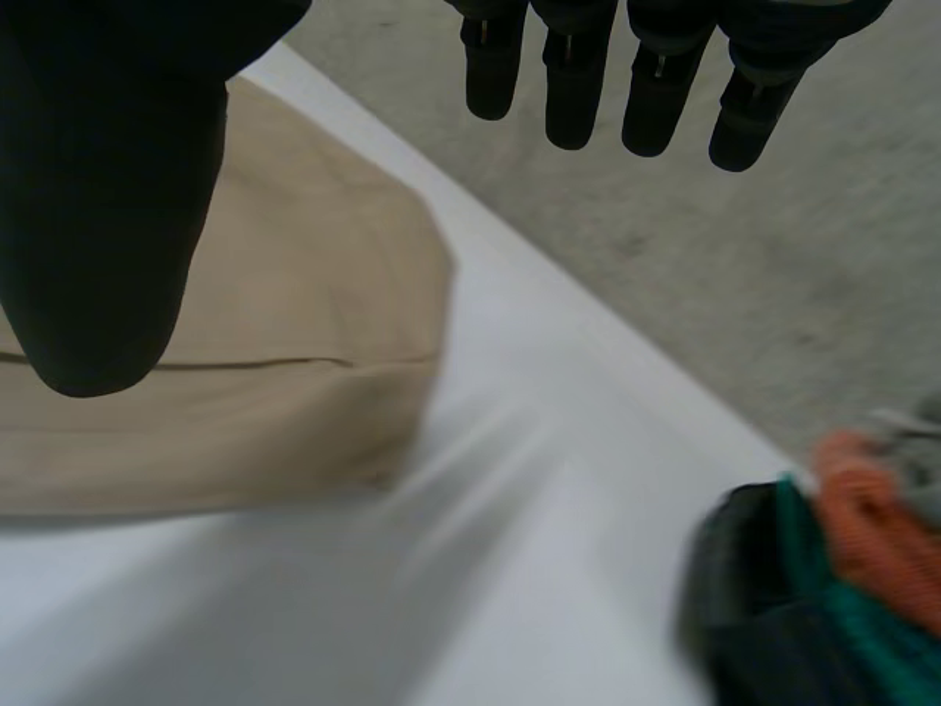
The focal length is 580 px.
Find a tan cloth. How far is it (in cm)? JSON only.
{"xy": [246, 434], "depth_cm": 22.3}
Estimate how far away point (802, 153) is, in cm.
55.8
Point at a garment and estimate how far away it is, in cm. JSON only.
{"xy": [884, 552], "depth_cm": 23.1}
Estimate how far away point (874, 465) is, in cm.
25.6
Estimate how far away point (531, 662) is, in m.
0.23
